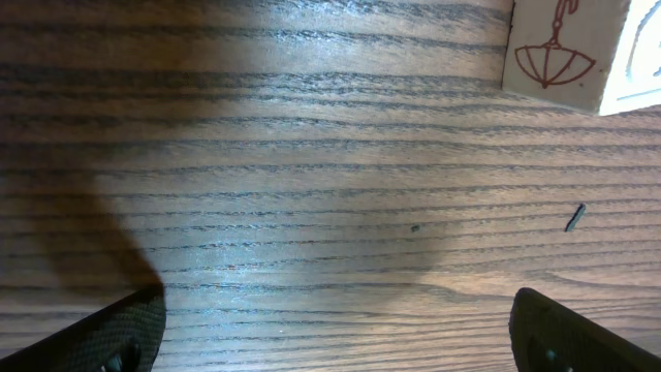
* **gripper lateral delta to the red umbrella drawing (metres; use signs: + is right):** 0.055
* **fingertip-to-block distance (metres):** 0.089
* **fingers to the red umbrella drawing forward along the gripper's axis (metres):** 0.015
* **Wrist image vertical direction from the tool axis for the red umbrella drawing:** up
